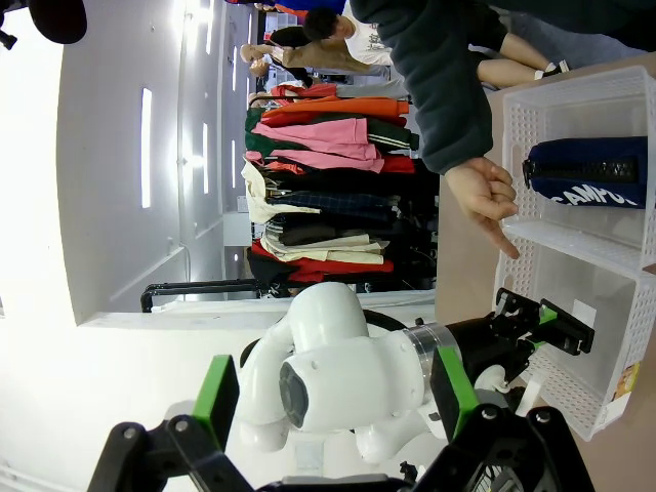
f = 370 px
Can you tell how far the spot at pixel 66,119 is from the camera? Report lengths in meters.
1.676
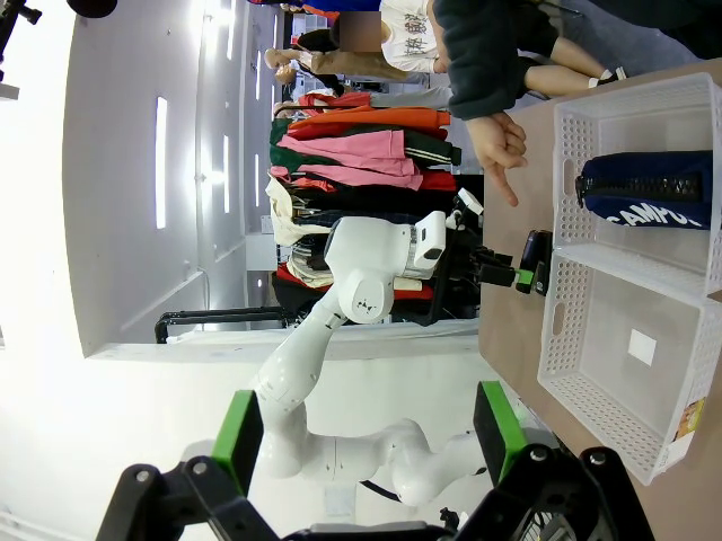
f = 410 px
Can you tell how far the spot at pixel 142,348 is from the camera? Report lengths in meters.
1.947
